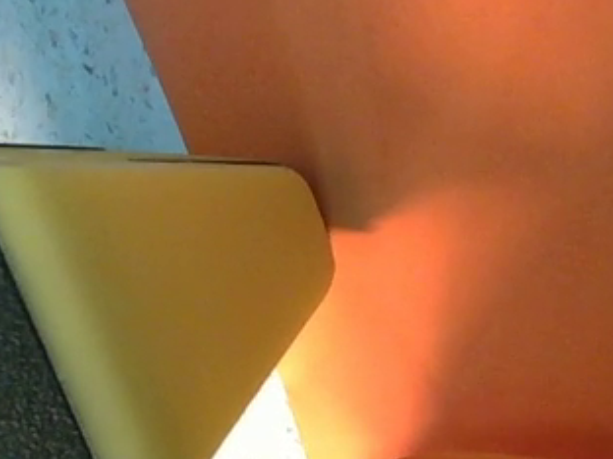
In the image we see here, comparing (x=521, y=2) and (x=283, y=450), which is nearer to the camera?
(x=521, y=2)

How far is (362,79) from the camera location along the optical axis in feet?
0.31

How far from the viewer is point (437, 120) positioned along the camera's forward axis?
8.6 cm

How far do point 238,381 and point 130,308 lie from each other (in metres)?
0.01

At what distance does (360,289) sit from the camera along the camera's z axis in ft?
0.34

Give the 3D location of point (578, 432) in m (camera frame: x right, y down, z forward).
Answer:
(0.029, 0.022, 0.081)

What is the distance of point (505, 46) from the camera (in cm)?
7.7

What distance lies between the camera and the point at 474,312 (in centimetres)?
8.8

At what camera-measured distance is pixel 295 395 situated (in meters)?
0.12

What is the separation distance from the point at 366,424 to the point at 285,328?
1.22 inches

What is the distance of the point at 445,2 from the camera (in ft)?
0.27

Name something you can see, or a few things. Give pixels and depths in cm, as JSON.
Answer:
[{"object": "paper", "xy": [592, 75], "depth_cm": 7.1}]

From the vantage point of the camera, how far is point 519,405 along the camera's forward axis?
86 mm

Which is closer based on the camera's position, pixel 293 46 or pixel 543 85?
pixel 543 85

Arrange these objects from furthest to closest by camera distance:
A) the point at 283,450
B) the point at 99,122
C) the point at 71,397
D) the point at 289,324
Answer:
the point at 99,122, the point at 283,450, the point at 289,324, the point at 71,397

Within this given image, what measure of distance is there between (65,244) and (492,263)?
0.150ft

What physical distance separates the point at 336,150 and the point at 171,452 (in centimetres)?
4.7

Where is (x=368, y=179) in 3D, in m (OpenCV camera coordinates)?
(0.008, -0.006, 0.096)
